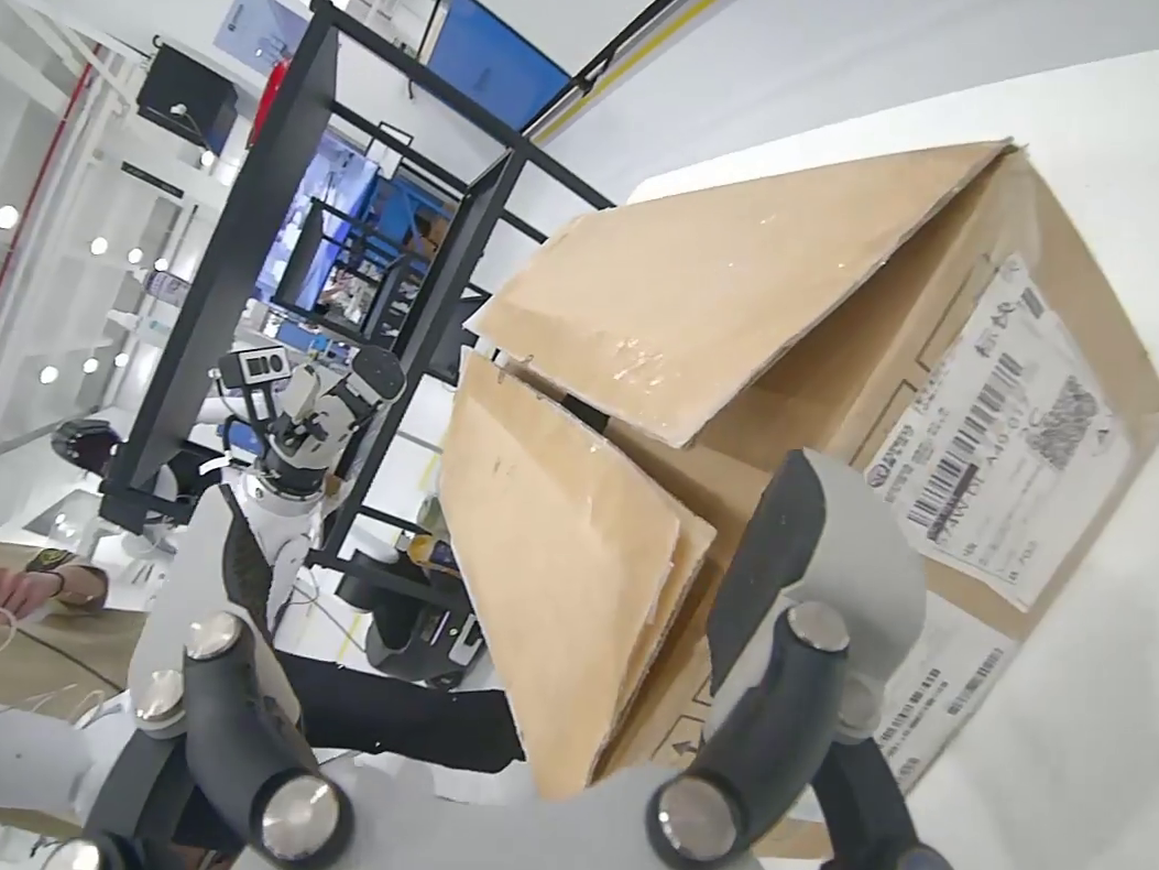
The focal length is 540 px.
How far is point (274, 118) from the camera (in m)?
0.72
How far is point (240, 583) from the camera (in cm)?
9.2
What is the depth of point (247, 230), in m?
0.79
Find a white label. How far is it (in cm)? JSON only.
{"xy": [1001, 412], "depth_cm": 15.4}
